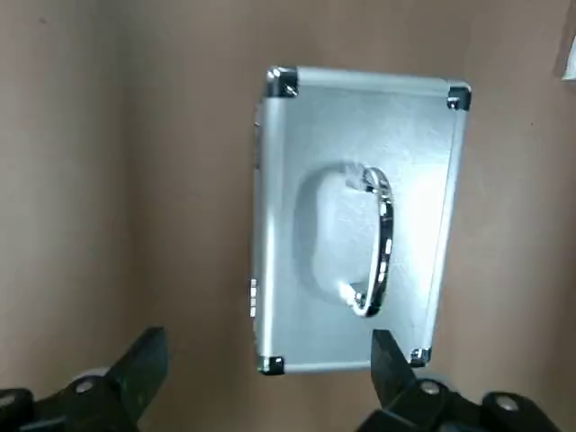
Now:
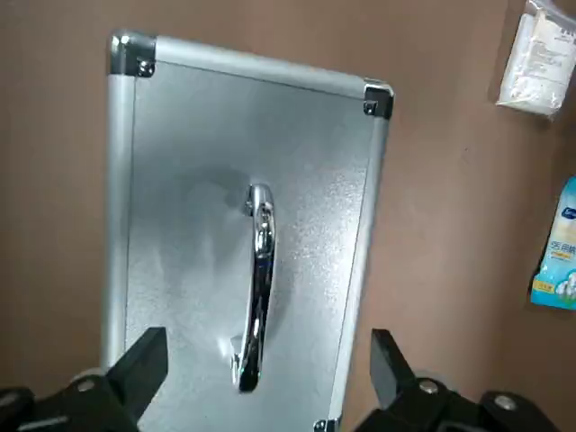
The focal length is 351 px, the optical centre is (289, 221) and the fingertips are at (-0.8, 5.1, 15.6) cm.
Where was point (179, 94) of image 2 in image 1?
[314, 107]
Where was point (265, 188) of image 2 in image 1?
[378, 170]
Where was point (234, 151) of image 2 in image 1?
[351, 145]
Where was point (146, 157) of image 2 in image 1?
[291, 155]
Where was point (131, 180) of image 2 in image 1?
[282, 171]
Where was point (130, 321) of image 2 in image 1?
[281, 274]
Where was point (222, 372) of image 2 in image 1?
[343, 309]
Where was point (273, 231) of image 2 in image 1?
[391, 201]
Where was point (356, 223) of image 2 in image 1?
[442, 197]
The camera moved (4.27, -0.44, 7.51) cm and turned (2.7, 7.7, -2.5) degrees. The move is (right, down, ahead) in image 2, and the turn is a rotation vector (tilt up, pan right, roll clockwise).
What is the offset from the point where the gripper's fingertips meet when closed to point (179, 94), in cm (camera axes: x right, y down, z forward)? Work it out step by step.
Match in image 1: (314, 107)
Lens distortion: small
With the camera's turn undone = (314, 107) rotated by (-2.7, -7.7, 2.5) degrees = (271, 125)
Parallax in x = 271 - 179 = 92 px
Pixels from centre = 271 - 289 = -18 px
Depth = (focal length * move right - pixels from centre * move ahead) / parallax = (351 * 4.27 - (-18) * 7.51) / 92 = (1498.77 - (-135.18)) / 92 = 1633.95 / 92 = 17.8 cm
Right of the camera = (x - centre x) * depth / focal length = (179 - 289) * 17.8 / 351 = -5.6 cm
Down from the camera = (y - centre y) * depth / focal length = (94 - 221) * 17.8 / 351 = -6.4 cm
Offset = (right, down, depth) - fingertips = (-5.6, -6.4, 17.8) - (-0.8, 5.1, 15.6) = (-4.8, -11.5, 2.2) cm
Between the fingers? no
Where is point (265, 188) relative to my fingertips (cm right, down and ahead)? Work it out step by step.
Match in image 1: (378, 170)
Lens distortion: small
With the camera's turn undone = (378, 170) rotated by (-2.7, -7.7, 2.5) degrees = (331, 191)
Parallax in x = 331 - 265 = 66 px
Pixels from centre = 331 - 289 = 42 px
Depth = (focal length * move right - pixels from centre * move ahead) / parallax = (351 * 4.27 - 42 * 7.51) / 66 = (1498.77 - 315.42) / 66 = 1183.35 / 66 = 17.9 cm
Right of the camera = (x - centre x) * depth / focal length = (265 - 289) * 17.9 / 351 = -1.2 cm
Down from the camera = (y - centre y) * depth / focal length = (188 - 221) * 17.9 / 351 = -1.7 cm
Offset = (right, down, depth) - fingertips = (-1.2, -1.7, 17.9) - (-0.8, 5.1, 15.6) = (-0.4, -6.8, 2.3) cm
Between the fingers? no
